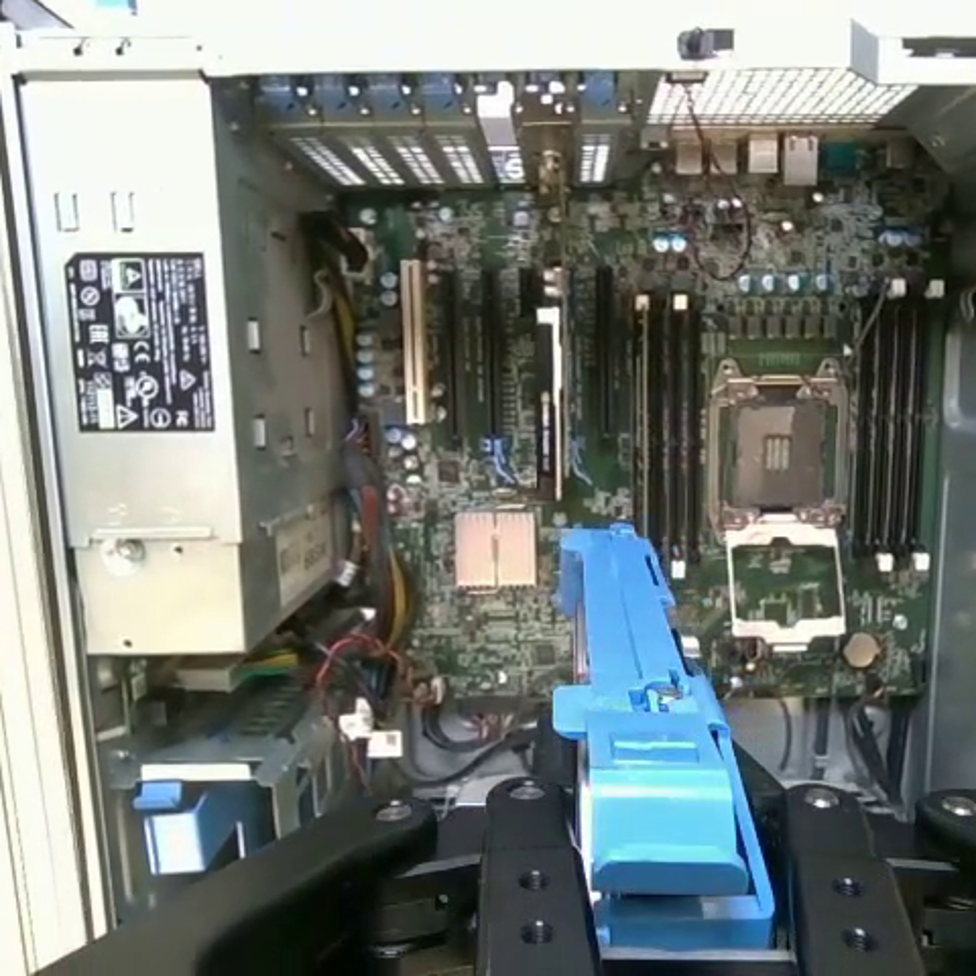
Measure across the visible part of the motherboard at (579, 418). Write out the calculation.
True span ≈ 31.8 cm
Endpoints: (373, 418), (938, 418)
Span in pixels = 938 - 373 = 565 px
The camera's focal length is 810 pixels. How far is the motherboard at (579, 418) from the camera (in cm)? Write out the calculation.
Depth = focal length × true span / span in pixels = 810 × 31.8 / 565 = 45.6 cm
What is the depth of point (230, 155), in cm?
30.0
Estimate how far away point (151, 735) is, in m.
0.345
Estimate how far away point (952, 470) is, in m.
0.450
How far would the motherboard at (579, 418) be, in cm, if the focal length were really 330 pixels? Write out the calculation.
Depth = focal length × true span / span in pixels = 330 × 31.8 / 565 = 18.6 cm
